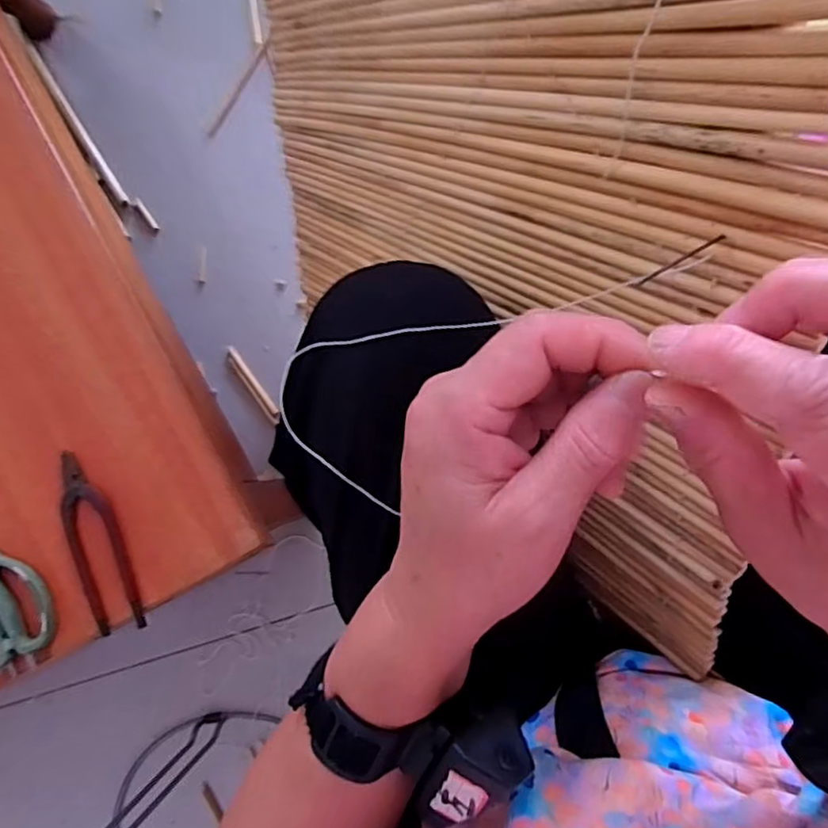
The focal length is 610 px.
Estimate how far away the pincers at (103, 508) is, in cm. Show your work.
Opposite edges: (80, 463), (133, 619)
Physical size ≈ 14.2 cm
Size in the image = √((133 - 80)² + (619 - 463)²) = 165 px
Distance from the camera = focal length × physical size / size in the image = 610 × 14.2 / 165 = 52.5 cm
